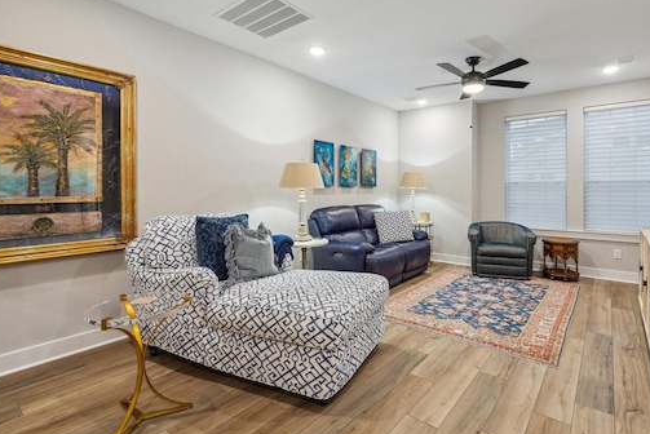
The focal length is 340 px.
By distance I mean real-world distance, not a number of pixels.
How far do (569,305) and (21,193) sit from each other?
4743 millimetres

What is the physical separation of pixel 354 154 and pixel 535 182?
2796 mm

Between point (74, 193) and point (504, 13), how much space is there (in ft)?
11.8

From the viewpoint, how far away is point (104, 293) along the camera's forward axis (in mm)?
2838

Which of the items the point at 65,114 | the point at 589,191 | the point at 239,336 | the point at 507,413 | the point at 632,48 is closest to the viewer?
the point at 507,413

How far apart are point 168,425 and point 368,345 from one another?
1.25m

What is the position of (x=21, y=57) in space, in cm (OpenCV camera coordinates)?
(-198, -105, 241)

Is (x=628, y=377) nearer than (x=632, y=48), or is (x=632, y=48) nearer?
(x=628, y=377)

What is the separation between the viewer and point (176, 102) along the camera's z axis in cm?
315

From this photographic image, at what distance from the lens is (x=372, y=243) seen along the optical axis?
15.6ft

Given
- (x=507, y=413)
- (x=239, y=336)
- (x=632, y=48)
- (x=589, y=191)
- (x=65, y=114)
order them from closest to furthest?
1. (x=507, y=413)
2. (x=239, y=336)
3. (x=65, y=114)
4. (x=632, y=48)
5. (x=589, y=191)

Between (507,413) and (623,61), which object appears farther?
(623,61)

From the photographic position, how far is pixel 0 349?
2435 mm

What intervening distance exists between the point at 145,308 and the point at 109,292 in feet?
1.60

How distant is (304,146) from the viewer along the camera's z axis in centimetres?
442

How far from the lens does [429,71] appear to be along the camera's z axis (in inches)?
158

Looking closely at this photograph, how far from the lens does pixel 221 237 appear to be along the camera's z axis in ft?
8.83

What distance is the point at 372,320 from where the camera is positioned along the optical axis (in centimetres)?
241

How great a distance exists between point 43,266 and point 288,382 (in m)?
1.91

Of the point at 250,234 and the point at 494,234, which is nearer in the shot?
the point at 250,234

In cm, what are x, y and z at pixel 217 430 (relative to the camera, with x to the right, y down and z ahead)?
(-53, 107, 182)

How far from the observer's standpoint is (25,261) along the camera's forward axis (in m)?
2.47

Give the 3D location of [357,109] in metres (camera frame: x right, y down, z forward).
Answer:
(0.52, -1.67, 5.25)
